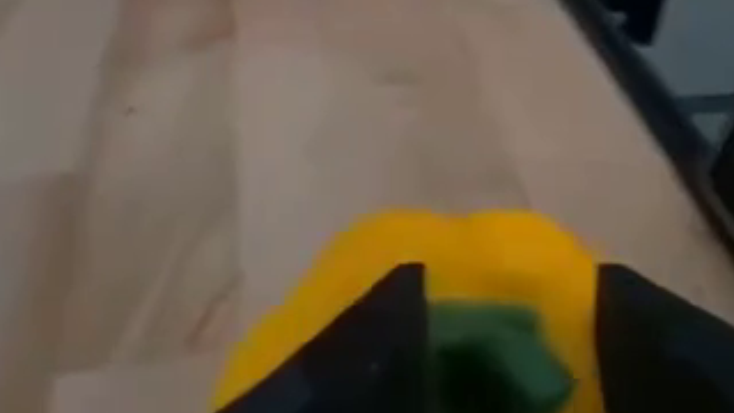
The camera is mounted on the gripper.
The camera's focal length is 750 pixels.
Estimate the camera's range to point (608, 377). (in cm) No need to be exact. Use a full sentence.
From where the picture was taken, point (608, 377) is about 10 centimeters away.
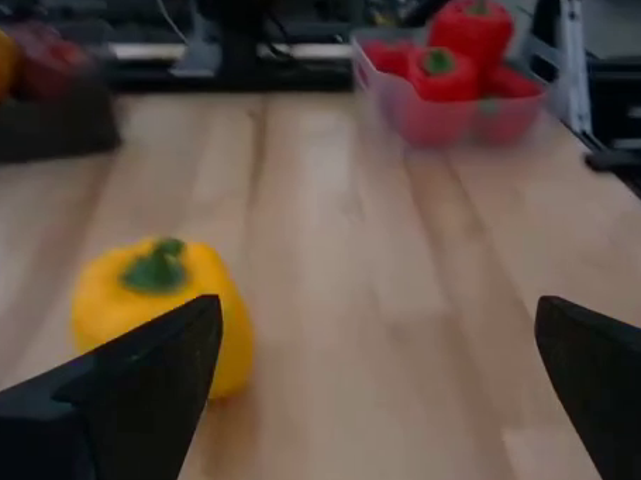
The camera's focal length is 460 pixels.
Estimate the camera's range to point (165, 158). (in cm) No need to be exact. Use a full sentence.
From where the picture was taken, point (165, 158) is about 43 centimeters away.
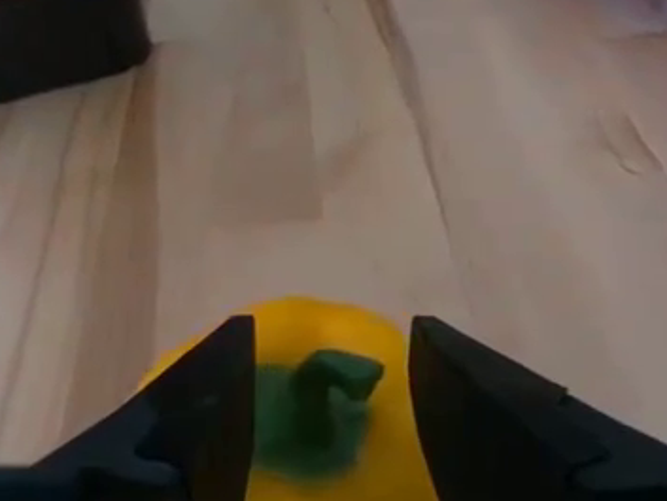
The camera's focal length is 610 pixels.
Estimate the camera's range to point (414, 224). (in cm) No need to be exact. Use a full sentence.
From where the picture was taken, point (414, 224) is about 24 centimeters away.
